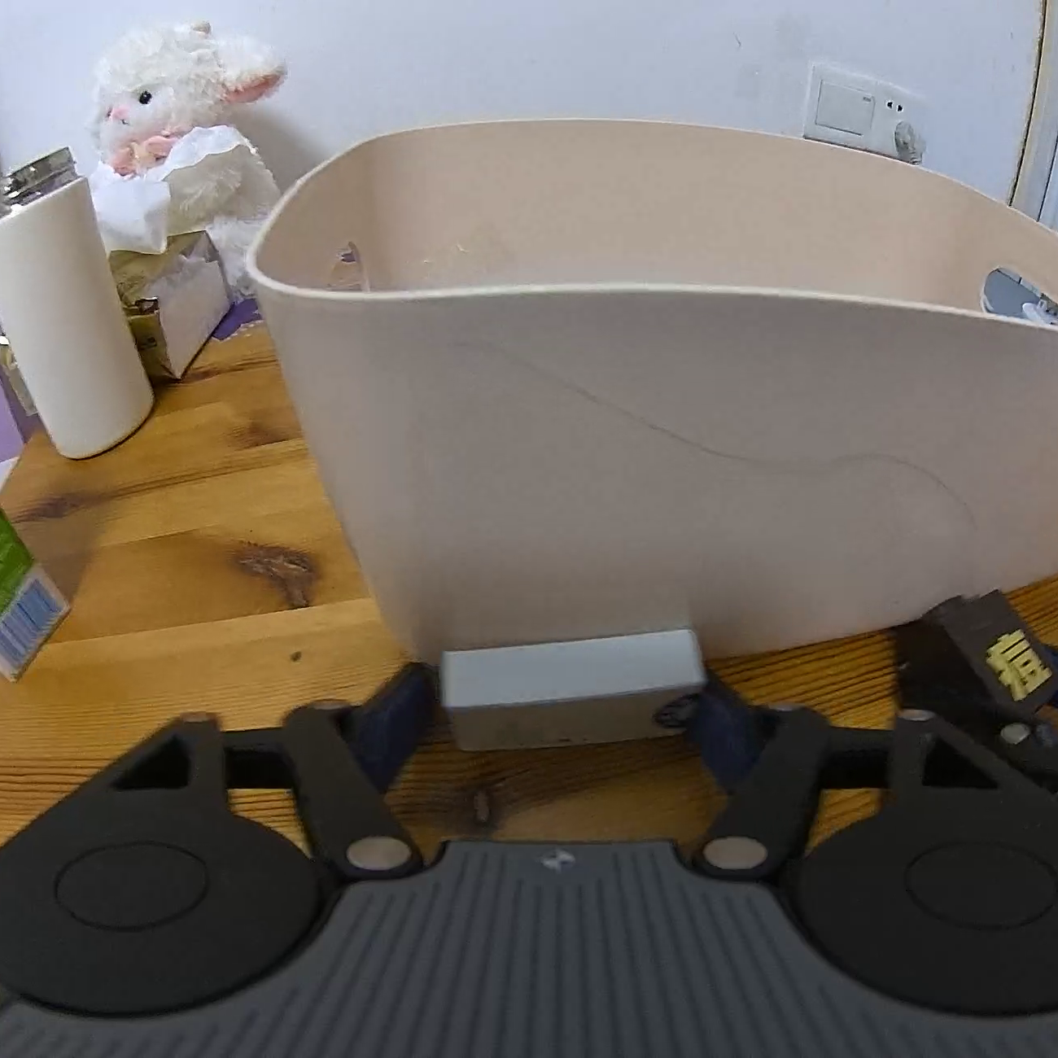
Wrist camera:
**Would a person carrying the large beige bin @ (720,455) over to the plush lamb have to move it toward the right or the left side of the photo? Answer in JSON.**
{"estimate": "left"}

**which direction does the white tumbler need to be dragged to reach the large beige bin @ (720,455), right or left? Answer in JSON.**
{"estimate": "right"}

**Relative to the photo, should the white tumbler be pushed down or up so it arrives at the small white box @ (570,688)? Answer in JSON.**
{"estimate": "down"}

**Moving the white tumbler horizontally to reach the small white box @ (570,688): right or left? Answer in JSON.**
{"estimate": "right"}

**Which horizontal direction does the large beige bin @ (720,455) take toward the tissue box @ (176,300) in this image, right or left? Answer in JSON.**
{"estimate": "left"}

